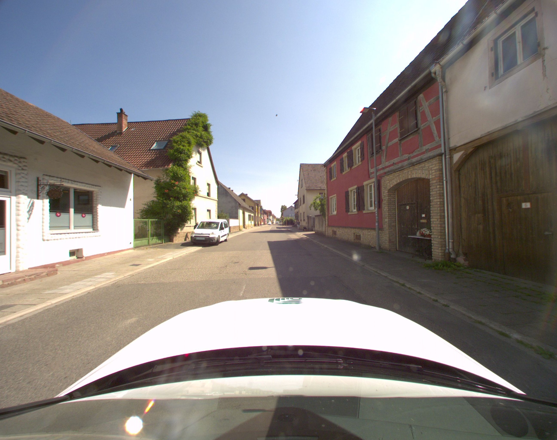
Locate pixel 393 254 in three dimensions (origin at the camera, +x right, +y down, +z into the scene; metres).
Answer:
(4.38, 1.41, 8.24)

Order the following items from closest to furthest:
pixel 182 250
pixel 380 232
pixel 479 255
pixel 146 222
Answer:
1. pixel 479 255
2. pixel 380 232
3. pixel 182 250
4. pixel 146 222

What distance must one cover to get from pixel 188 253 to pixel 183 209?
15.6ft

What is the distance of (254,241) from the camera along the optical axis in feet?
52.3

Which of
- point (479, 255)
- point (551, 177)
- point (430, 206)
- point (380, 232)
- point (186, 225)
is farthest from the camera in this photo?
point (186, 225)

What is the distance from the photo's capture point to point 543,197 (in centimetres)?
435

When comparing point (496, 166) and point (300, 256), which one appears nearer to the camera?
point (496, 166)

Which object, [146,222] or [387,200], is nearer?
[387,200]

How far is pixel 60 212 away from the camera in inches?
294

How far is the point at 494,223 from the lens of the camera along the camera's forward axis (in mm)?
5285

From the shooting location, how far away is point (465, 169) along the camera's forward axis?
5974mm

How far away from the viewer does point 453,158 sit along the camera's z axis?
613 centimetres

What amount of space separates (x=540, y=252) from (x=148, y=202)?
18119 mm

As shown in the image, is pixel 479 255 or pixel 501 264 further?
pixel 479 255

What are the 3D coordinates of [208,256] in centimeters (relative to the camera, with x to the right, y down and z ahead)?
(-329, 166, 927)

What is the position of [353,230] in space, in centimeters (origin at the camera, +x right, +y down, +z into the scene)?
(436, 70, 1272)

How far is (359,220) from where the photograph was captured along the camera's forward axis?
12094 mm

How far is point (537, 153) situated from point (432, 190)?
2.35 metres

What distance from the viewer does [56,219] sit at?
7.40 meters

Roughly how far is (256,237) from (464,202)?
1599 centimetres

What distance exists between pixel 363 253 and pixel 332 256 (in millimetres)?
1431

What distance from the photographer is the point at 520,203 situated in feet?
15.5

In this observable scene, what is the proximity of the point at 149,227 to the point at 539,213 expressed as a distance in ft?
61.3
